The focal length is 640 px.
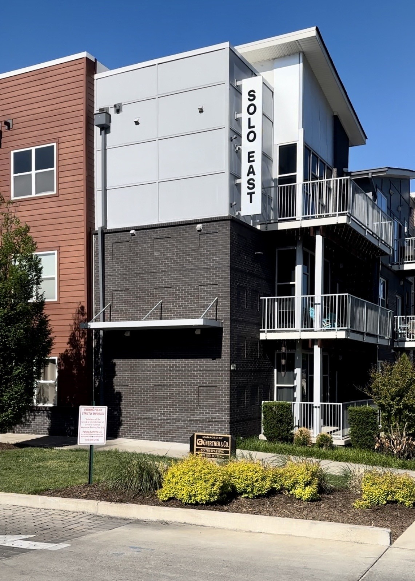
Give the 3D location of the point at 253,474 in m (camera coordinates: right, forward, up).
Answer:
(0.72, 10.01, -2.86)

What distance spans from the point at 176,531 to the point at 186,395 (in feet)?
27.0

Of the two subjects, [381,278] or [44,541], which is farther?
[381,278]

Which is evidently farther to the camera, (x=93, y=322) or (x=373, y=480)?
(x=93, y=322)

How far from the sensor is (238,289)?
56.6ft

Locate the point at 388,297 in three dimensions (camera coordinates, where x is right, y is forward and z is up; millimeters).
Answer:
(7521, 26719, -287)

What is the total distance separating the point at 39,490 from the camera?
10789 millimetres

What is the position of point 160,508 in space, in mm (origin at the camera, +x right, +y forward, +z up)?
(-678, 9367, -3172)

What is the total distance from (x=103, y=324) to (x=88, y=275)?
81.3 inches

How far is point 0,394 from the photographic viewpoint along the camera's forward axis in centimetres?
1560

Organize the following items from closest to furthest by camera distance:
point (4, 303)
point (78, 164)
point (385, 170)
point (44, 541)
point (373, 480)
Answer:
1. point (44, 541)
2. point (373, 480)
3. point (4, 303)
4. point (78, 164)
5. point (385, 170)

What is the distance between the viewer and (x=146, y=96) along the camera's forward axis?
18.6m

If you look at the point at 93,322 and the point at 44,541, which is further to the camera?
the point at 93,322

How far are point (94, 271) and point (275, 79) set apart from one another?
8.09 meters

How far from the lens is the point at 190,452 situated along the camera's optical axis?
1179 cm

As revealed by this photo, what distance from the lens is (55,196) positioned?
1905cm

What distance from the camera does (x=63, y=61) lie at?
19156 millimetres

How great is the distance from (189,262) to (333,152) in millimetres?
8695

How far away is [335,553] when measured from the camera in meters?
7.82

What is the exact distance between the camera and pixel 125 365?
59.0 feet

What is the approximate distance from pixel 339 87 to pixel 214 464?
15336mm

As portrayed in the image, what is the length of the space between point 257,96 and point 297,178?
2804mm

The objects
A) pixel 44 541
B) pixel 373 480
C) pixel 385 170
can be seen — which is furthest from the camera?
pixel 385 170
